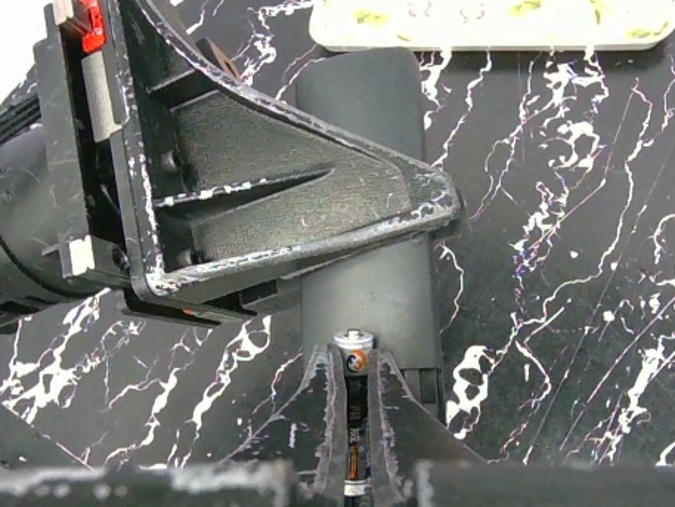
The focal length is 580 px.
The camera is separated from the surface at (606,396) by 343 millimeters.
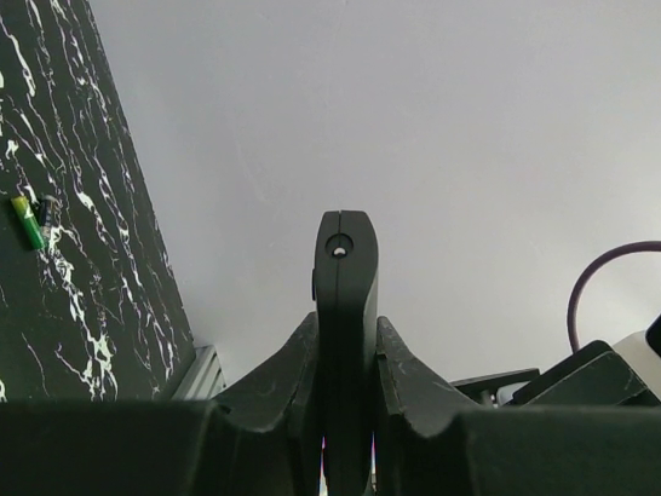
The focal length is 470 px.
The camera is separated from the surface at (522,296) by 795 millimeters.
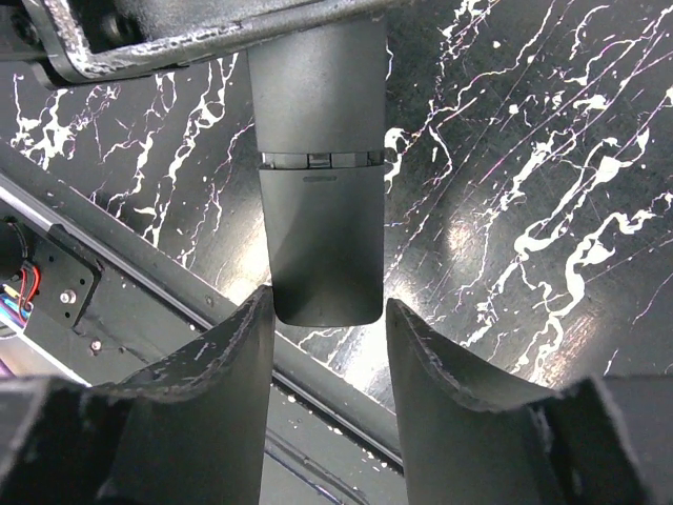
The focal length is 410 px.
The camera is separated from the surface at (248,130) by 349 millimeters.
